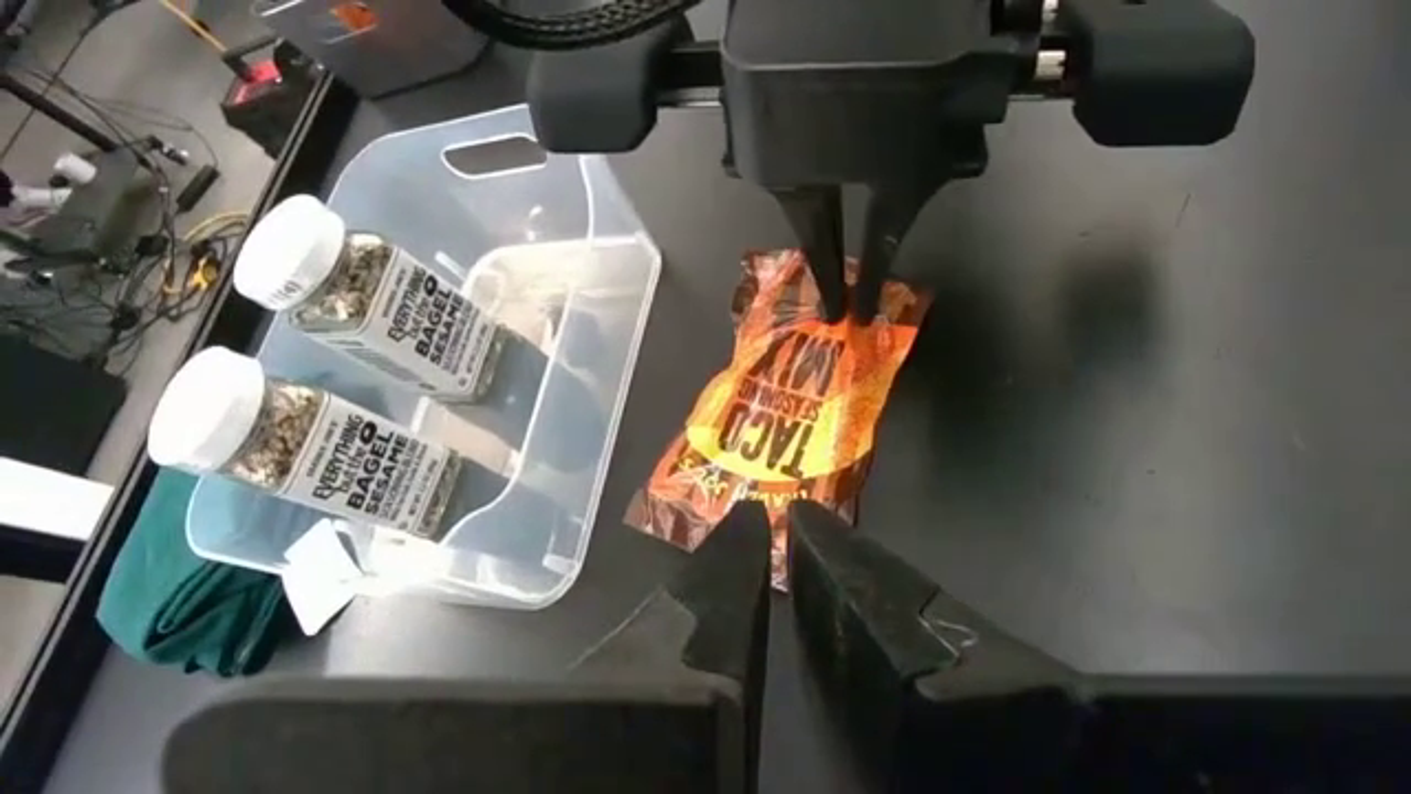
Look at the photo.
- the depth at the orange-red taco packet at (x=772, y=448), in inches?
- 10.1 in
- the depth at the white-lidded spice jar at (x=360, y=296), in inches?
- 11.0 in
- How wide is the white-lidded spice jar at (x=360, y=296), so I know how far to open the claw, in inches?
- 1.9 in
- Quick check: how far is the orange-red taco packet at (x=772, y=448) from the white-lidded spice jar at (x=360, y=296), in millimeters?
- 172 mm
